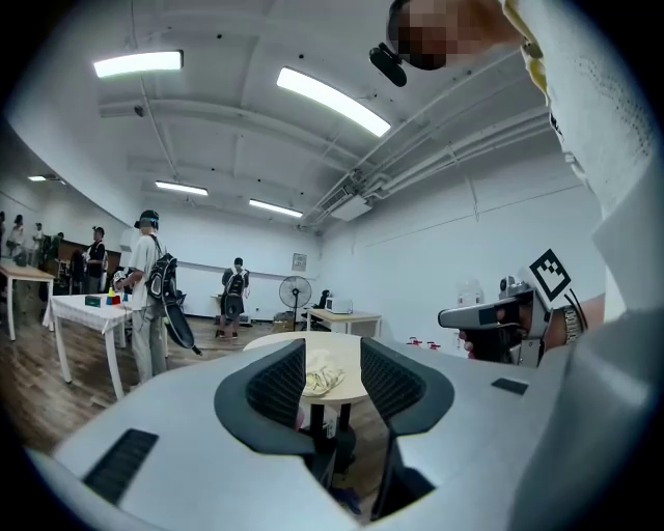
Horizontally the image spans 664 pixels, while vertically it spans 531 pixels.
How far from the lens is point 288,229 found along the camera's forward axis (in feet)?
19.82

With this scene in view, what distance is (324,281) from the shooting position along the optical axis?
5829 mm

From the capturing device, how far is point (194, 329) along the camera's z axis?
10.229 feet

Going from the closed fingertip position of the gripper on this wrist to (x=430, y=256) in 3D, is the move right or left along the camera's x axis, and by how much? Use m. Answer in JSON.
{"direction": "right", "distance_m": 1.657}

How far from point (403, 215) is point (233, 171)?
13.783ft

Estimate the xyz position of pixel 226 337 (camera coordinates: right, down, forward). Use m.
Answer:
(-2.517, 1.760, 3.166)

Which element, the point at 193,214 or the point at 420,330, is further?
the point at 193,214

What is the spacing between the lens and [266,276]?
5.50m

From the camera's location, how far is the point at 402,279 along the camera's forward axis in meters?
2.88

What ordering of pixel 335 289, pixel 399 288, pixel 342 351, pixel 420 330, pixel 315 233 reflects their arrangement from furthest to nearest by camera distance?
pixel 315 233 → pixel 335 289 → pixel 399 288 → pixel 420 330 → pixel 342 351

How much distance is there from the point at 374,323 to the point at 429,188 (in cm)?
302.1

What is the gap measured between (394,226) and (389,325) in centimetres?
207.3

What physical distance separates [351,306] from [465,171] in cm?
323.6

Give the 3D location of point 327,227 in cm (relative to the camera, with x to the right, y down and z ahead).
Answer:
(-19.1, -148.9, 630.1)

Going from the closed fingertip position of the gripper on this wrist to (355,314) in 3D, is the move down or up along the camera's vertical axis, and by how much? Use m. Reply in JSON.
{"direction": "down", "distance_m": 0.955}

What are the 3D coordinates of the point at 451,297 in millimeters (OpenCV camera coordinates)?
(1766, 487, 1978)

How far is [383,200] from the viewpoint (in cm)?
368.9

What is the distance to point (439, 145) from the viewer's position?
2.21m

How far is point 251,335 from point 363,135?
5.28 metres

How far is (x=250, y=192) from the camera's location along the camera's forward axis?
422.2cm

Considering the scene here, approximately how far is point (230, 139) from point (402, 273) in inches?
176.99

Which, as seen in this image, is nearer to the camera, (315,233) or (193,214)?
(193,214)

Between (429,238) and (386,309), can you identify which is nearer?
(429,238)

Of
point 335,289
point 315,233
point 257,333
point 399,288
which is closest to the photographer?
point 399,288

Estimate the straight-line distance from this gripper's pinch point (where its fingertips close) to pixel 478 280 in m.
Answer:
2.40

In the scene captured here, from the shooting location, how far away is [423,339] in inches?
87.50

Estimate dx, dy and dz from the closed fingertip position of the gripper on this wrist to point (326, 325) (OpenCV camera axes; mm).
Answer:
(-204, 2036, 5075)
